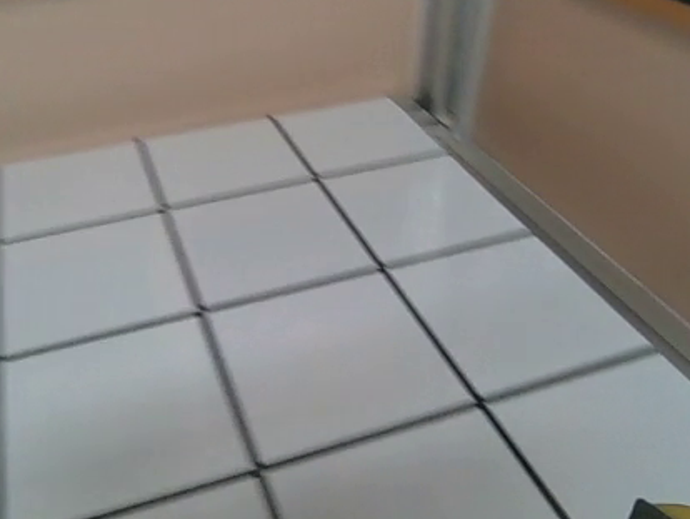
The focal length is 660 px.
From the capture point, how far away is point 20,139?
0.458 metres

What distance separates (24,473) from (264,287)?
14.7 cm

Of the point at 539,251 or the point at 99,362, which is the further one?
the point at 539,251

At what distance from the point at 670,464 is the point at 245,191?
0.277 meters

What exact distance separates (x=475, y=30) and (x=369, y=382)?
34.0 cm

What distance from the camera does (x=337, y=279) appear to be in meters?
0.351

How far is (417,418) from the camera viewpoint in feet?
0.918

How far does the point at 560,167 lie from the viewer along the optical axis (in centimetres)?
47.0

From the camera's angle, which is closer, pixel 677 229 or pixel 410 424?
pixel 410 424

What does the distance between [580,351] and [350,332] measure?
0.352 feet

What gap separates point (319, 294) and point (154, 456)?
0.122m

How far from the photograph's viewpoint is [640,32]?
1.298 ft

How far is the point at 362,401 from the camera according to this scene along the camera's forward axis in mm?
285

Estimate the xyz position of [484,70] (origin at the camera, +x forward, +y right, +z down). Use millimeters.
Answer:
(539, 108, -147)

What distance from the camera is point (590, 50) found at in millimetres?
432

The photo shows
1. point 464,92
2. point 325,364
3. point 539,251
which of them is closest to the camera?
point 325,364

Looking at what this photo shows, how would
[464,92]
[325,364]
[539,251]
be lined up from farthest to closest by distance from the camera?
[464,92] → [539,251] → [325,364]

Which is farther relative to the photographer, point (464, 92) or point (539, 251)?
point (464, 92)

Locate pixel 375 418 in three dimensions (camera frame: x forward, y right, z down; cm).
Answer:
(27.9, 1.3, 6.7)

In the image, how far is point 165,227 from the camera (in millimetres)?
386

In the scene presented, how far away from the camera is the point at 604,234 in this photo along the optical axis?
17.38 inches

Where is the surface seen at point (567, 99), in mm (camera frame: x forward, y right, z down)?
(456, 146, -105)

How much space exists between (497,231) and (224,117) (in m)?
0.239
